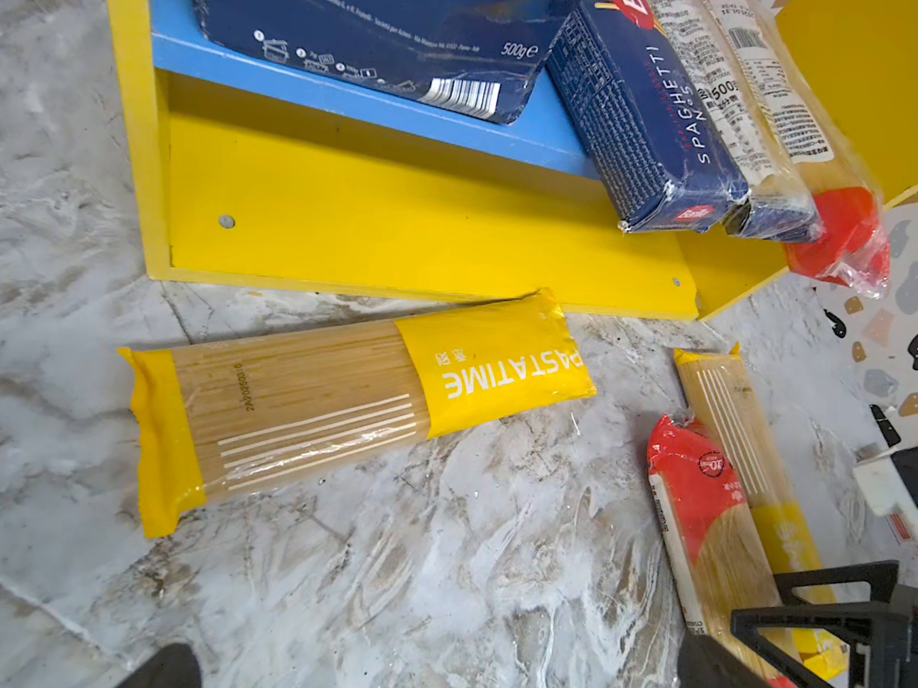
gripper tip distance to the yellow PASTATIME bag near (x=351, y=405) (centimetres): 19.5
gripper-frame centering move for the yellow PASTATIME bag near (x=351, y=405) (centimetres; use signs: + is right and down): -4.9, 4.0
